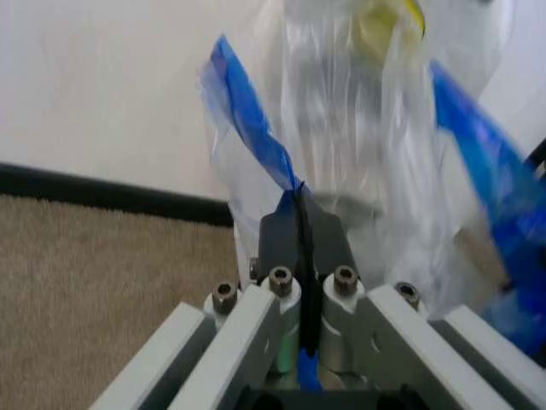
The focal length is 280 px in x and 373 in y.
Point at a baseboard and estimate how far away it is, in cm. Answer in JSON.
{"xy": [20, 181], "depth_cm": 44.3}
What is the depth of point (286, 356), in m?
0.09
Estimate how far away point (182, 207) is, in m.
0.53
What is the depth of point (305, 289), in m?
0.10
